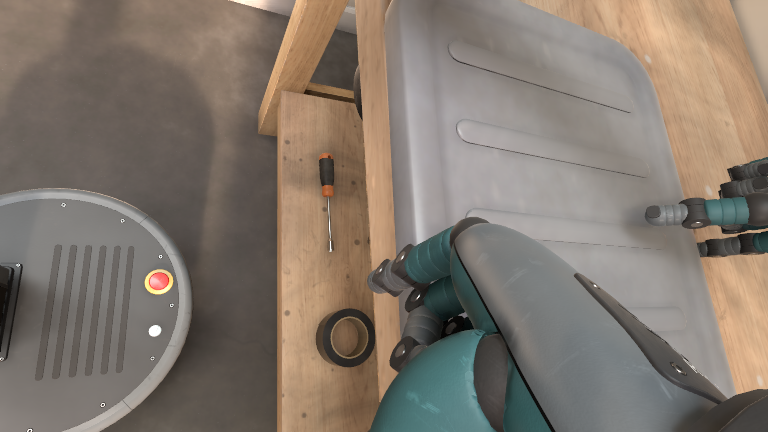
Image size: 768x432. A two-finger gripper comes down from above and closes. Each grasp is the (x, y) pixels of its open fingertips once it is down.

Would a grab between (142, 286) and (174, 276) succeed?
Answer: Yes

